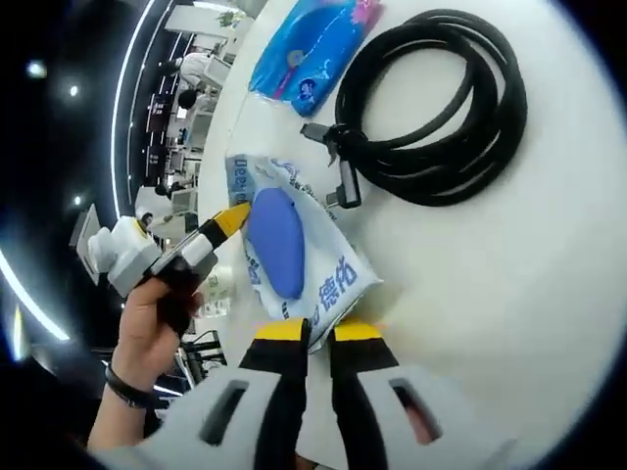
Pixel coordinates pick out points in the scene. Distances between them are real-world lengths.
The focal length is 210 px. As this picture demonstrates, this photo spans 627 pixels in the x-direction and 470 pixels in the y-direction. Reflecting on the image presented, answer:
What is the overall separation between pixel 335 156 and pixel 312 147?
0.049 m

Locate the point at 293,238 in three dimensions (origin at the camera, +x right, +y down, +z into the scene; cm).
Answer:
(-1.8, 0.5, 14.8)

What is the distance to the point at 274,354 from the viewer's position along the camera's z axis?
74mm

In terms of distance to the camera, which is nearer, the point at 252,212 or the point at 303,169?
the point at 303,169

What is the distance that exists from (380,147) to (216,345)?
92.8cm

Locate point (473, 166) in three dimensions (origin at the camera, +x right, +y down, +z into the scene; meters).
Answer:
(0.055, -0.023, 0.056)

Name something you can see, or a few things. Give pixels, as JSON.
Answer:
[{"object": "black cable", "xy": [440, 109]}]

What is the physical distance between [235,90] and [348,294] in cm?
55.5

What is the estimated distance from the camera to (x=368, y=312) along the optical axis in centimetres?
9.9

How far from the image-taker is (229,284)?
0.304 m

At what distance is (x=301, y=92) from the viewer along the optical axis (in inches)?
5.26

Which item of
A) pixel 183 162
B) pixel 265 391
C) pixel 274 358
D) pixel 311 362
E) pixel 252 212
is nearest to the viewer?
pixel 265 391

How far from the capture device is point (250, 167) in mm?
205

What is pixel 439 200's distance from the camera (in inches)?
2.76

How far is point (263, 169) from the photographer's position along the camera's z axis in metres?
0.180

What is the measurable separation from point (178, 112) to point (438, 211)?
3.376 metres

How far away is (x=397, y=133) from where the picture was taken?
0.086 meters

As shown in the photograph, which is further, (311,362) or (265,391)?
(311,362)
